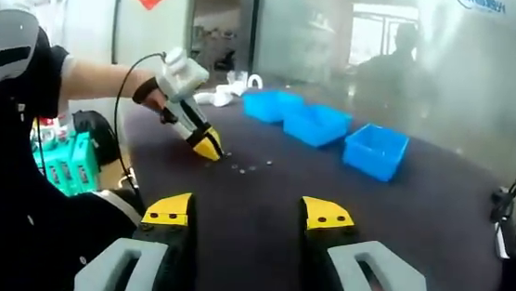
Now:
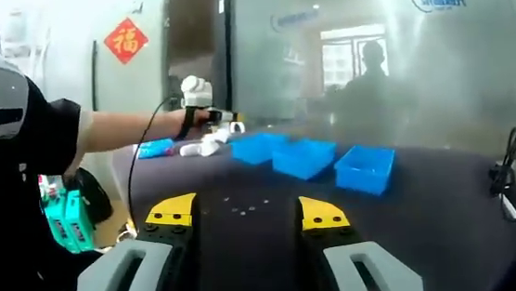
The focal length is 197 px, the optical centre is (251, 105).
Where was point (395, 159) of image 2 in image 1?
[408, 148]
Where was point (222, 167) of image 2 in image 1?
[232, 121]
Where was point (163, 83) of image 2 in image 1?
[187, 32]
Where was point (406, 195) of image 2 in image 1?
[409, 189]
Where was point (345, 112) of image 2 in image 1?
[366, 87]
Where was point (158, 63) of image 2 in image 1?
[183, 12]
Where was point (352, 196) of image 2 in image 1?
[358, 176]
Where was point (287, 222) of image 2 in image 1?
[287, 188]
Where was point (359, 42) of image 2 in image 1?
[391, 22]
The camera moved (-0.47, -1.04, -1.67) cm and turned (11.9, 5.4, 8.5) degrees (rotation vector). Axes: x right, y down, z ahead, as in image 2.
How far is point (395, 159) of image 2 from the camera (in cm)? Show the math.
Match in image 1: (408, 148)
Lens distortion: too large to triangulate
Estimated depth ≈ 44.0 cm
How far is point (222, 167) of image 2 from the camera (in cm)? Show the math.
Match in image 1: (232, 121)
Lens distortion: small
With the camera's turn undone = (232, 121) rotated by (-11.9, -5.4, -8.5) degrees = (218, 168)
Parallax in x = 218 − 222 = -4 px, too small to triangulate
Estimated depth ≈ 52.3 cm
